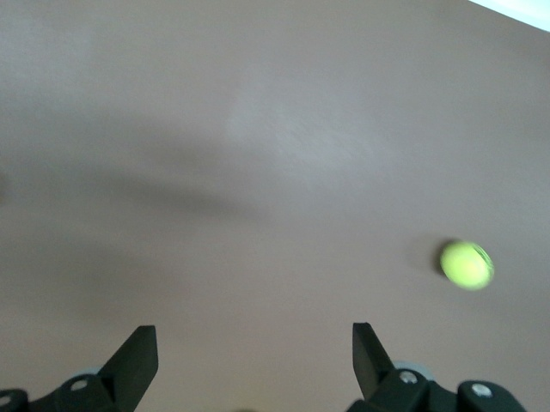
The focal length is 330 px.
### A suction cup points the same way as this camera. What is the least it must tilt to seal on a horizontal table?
approximately 12°

